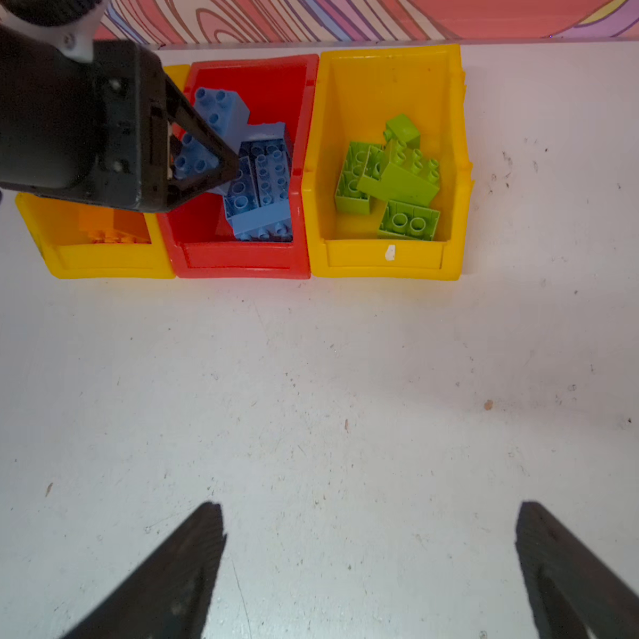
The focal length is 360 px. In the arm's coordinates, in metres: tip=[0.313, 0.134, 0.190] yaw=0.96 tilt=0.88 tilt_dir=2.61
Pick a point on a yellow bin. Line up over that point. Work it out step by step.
Yellow bin: pixel (376, 85)
Going straight down, the gripper lands at: (394, 500)
Offset right in the image: about -0.010 m
Offset up in the image: about 0.326 m
Image right, in the arm's axes = (cos(yaw), sin(yaw)) = (cos(0.96), sin(0.96)) = (0.574, 0.819)
Image up, in the arm's axes = (-sin(yaw), cos(yaw)) = (-0.819, 0.574)
Move = offset right * image right + offset up * image up = -0.010 * (0.574, 0.819) + 0.326 * (-0.819, 0.574) = (-0.273, 0.179) m
Target = tip + move = (0.313, 0.134) + (-0.273, 0.179) = (0.040, 0.313) m
Distance to move = sqrt((-0.273)^2 + 0.179^2) = 0.326 m
Already lined up (within 0.02 m)? 0.326 >= 0.02, so no
